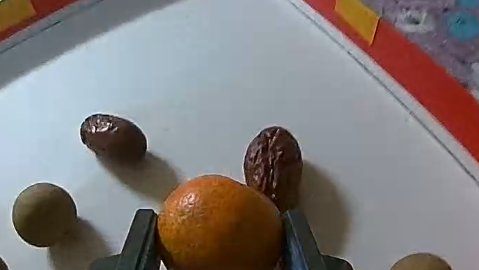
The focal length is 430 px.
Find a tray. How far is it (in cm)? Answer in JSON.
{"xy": [194, 30], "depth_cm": 20.6}
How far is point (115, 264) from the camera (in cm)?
9.3
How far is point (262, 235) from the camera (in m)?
0.105
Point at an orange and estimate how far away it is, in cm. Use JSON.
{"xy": [217, 228], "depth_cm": 10.2}
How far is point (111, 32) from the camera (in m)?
0.216
